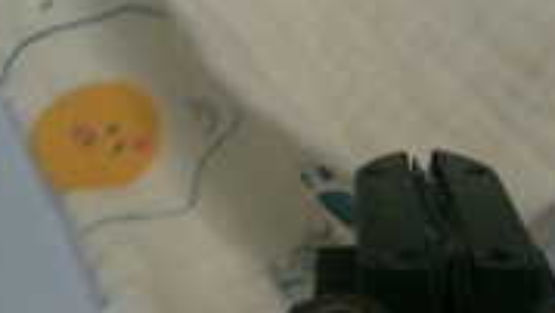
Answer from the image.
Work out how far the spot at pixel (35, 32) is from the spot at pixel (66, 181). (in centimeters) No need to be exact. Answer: 5cm
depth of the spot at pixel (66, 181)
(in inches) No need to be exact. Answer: The camera is 7in from the spot at pixel (66, 181).
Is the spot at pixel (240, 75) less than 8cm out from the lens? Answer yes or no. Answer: No.
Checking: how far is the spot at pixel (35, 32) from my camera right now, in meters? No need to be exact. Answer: 0.21m.
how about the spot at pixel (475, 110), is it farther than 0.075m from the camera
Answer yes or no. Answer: Yes.
